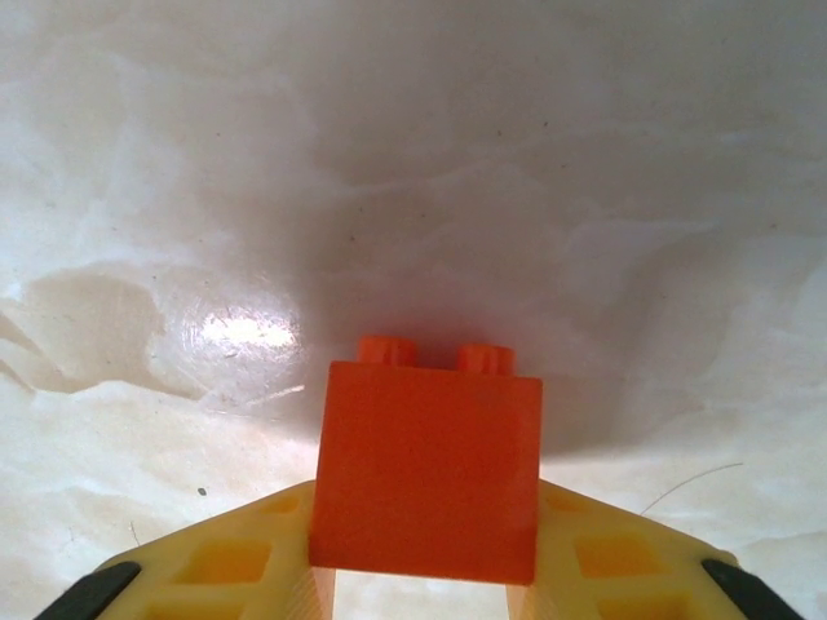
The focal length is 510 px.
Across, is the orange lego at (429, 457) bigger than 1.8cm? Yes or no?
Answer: Yes.
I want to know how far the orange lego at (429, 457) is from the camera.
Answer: Roughly 7.3cm.
